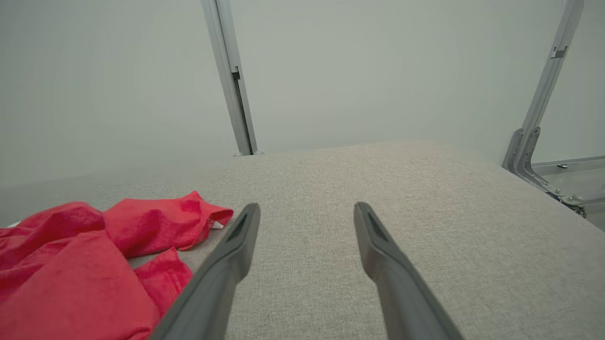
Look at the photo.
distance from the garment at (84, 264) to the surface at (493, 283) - 12.9 inches.
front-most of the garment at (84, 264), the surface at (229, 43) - The garment at (84, 264).
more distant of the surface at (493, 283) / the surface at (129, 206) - The surface at (129, 206).
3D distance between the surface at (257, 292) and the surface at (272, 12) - 27.3 inches.
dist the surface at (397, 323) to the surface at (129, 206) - 10.8 inches.
